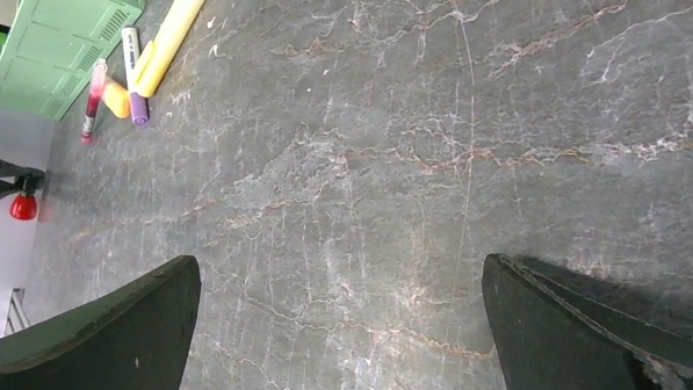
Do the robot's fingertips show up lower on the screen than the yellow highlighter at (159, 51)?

yes

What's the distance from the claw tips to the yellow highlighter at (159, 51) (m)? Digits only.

0.301

